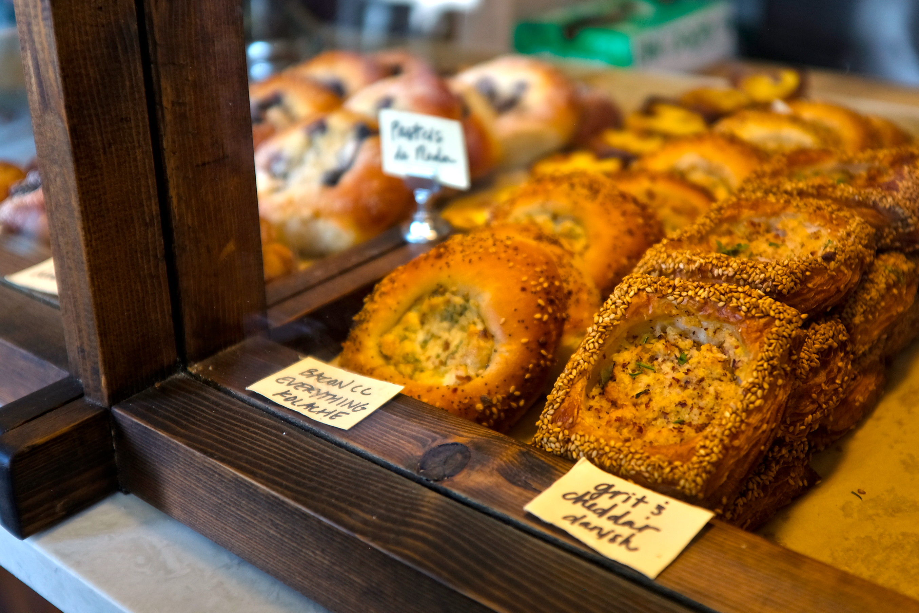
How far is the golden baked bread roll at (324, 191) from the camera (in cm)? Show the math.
Opposite edges: (259, 213), (380, 152)
Physical size ~ 9.2 cm
Size in the image = sqrt((380 - 259)**2 + (213 - 152)**2) = 136 px
Focal length ~ 950 px
Depth = focal length * physical size / size in the image = 950 * 9.2 / 136 = 64.3 cm
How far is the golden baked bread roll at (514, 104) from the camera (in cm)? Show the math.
Opposite edges: (476, 119), (570, 79)
Physical size ~ 8.6 cm
Size in the image = sqrt((570 - 476)**2 + (119 - 79)**2) = 102 px
Depth = focal length * physical size / size in the image = 950 * 8.6 / 102 = 80.1 cm
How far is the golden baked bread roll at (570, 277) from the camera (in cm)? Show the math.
Opposite edges: (478, 227), (566, 361)
Physical size ~ 8.4 cm
Size in the image = sqrt((566 - 478)**2 + (361 - 227)**2) = 160 px
Depth = focal length * physical size / size in the image = 950 * 8.4 / 160 = 49.9 cm
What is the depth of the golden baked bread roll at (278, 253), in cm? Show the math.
Opposite edges: (262, 218), (268, 281)
Physical size ~ 3.8 cm
Size in the image = sqrt((268 - 262)**2 + (281 - 218)**2) = 63 px
Depth = focal length * physical size / size in the image = 950 * 3.8 / 63 = 57.3 cm
